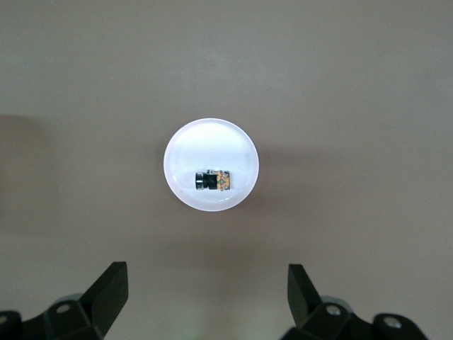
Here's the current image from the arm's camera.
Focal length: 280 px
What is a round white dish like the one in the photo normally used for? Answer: It is normally used for holding or serving food.
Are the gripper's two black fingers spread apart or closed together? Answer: Spread apart
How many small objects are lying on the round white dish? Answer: One
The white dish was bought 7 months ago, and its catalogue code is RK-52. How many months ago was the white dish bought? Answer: The white dish was bought 7 months ago.
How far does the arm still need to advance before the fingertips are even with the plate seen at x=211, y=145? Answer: 15.1 inches
